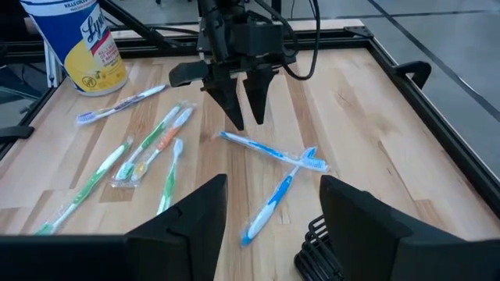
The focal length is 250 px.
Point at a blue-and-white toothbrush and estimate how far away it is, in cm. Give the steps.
Location: (315, 164)
Opposite edges: (221, 137), (328, 168)
Size in pixels = sqrt((328 - 221)^2 + (168 - 137)^2) = 111 px
Physical size: about 18.1 cm
Distance from the camera = focal length * physical size / size in pixels = 250 * 18.1 / 111 = 40.8 cm
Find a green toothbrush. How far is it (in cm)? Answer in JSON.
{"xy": [123, 172], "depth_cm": 37.6}
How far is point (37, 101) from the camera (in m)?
0.506
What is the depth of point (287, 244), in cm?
31.0
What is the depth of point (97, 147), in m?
0.424
